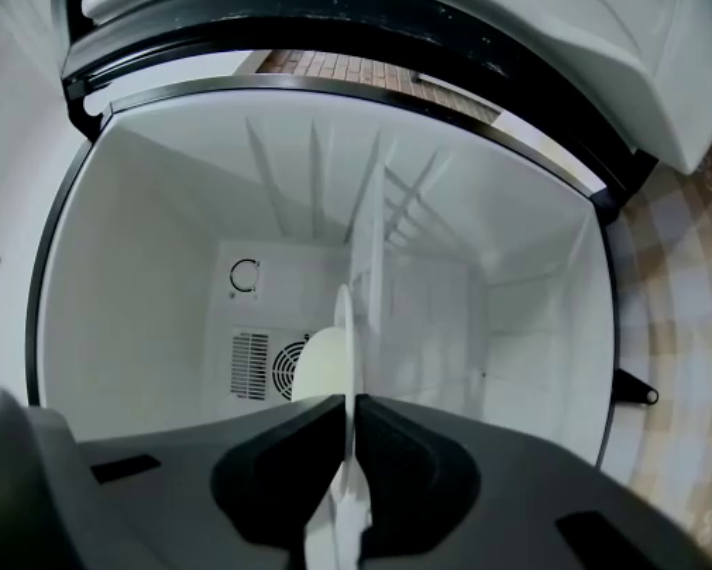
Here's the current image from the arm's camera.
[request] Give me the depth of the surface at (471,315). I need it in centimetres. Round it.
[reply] 30
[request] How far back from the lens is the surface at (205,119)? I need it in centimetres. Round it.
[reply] 10
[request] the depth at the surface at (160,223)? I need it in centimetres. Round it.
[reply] 15
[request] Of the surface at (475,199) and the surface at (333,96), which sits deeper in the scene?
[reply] surface at (475,199)
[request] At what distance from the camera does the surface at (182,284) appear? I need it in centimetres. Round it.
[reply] 20
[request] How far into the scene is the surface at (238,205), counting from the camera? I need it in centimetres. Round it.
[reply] 19
